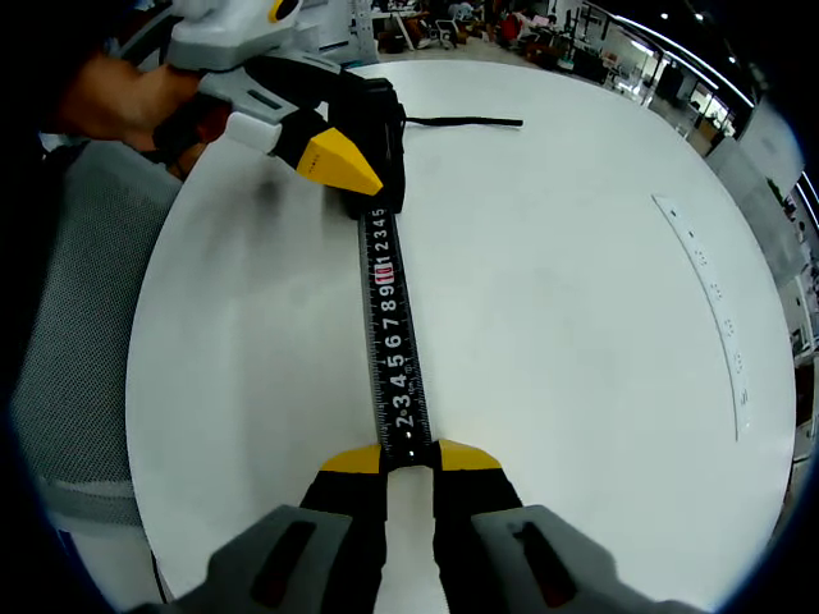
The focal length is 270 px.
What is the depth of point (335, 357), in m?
0.14
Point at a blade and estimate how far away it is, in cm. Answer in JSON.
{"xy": [387, 331], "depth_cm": 13.0}
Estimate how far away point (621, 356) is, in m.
0.14
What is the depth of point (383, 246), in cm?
14.8
